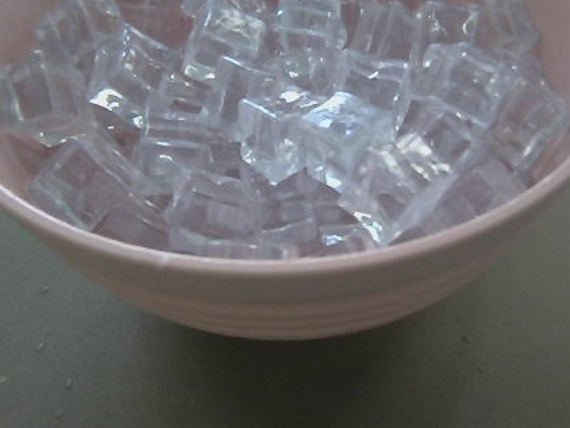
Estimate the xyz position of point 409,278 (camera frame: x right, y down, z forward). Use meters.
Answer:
(0.030, 0.016, 0.151)

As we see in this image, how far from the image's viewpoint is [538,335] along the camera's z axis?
0.734 ft

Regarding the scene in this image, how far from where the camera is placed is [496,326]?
0.228m

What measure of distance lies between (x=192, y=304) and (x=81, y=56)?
0.364 feet

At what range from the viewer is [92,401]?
0.724 feet

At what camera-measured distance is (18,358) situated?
0.233 meters

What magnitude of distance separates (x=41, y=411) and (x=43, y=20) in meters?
0.133

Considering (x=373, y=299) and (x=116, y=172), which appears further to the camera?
(x=116, y=172)

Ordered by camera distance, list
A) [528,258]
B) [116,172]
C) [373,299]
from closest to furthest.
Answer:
[373,299] < [116,172] < [528,258]

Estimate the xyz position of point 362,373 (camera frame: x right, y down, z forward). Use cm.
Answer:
(2.7, 5.6, 22.0)

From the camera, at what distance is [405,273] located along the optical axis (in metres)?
0.146

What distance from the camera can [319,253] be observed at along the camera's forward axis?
0.588 ft

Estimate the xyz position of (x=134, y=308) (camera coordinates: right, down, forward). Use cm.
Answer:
(-5.6, 3.5, 24.2)

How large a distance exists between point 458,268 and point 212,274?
6.4 centimetres

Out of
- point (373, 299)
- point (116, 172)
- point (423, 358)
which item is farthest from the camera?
point (423, 358)

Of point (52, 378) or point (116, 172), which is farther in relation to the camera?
point (52, 378)

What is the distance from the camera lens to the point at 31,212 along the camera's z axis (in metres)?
0.150

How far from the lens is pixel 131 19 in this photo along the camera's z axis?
0.245 meters

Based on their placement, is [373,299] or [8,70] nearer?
[373,299]

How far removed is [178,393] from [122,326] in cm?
3.6

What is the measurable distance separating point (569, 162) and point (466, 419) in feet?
0.332

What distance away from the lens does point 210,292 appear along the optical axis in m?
0.147
